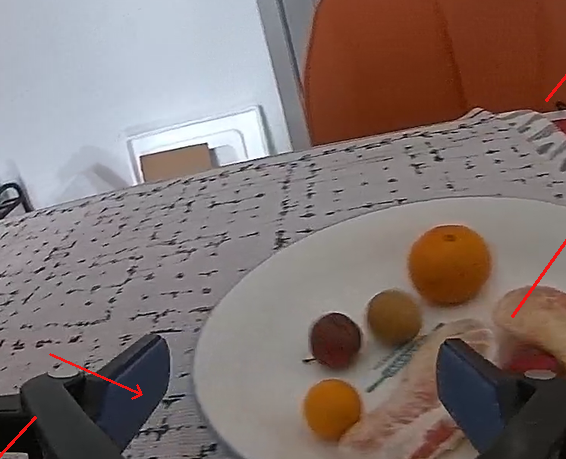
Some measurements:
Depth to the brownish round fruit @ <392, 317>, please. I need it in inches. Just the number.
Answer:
9.9
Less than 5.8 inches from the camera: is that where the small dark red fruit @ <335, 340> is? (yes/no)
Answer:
No
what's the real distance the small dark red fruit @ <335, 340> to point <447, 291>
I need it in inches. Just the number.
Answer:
2.4
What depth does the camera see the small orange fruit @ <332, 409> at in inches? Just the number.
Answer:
8.3
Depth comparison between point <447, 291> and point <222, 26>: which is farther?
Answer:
point <222, 26>
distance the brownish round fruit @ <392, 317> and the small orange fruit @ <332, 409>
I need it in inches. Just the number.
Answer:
2.3
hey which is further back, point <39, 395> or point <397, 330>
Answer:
point <397, 330>
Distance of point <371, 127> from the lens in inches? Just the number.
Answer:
29.6
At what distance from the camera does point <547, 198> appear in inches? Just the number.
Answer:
14.1
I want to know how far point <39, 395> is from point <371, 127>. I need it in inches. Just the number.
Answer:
27.9
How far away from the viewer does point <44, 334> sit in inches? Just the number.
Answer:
13.9
